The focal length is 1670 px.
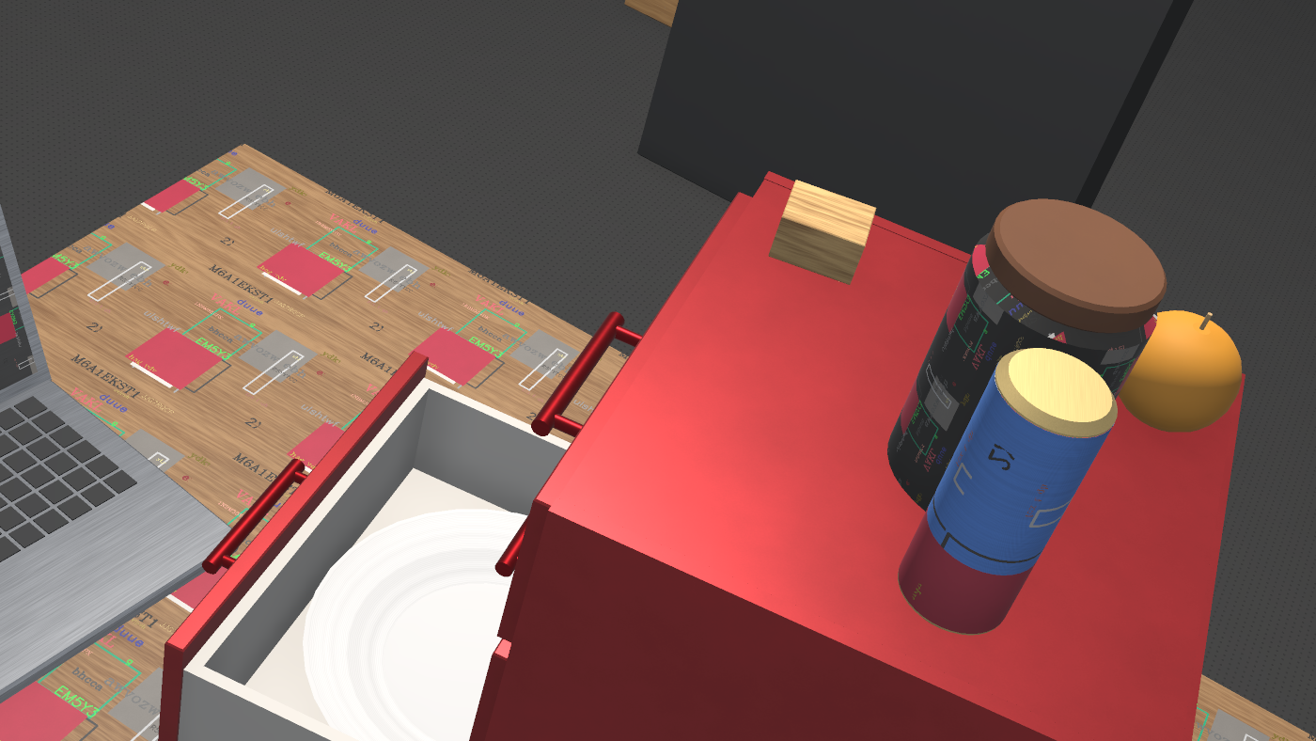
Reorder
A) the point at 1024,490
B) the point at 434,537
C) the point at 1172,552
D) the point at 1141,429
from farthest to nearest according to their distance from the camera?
the point at 434,537 → the point at 1141,429 → the point at 1172,552 → the point at 1024,490

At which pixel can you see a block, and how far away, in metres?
(822, 232), 0.926 metres

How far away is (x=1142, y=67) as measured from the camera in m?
2.38

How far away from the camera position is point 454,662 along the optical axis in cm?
110.1

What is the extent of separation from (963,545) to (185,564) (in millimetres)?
597

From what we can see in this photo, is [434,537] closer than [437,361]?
Yes

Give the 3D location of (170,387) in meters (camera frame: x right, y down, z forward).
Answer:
(-0.364, 0.013, 1.251)

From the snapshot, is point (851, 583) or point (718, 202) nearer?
point (851, 583)

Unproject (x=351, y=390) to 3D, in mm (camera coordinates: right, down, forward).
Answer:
(-237, 16, 1294)

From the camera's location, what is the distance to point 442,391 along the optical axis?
3.872 feet

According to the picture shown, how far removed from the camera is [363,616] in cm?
110.4

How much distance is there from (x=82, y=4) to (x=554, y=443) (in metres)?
1.98

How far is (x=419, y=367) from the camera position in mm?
1166

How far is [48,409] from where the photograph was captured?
3.904ft

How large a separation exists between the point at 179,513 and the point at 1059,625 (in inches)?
24.93

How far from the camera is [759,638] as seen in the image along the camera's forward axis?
754 millimetres

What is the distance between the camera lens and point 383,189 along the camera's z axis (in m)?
2.61

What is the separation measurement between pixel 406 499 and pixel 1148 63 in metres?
1.62
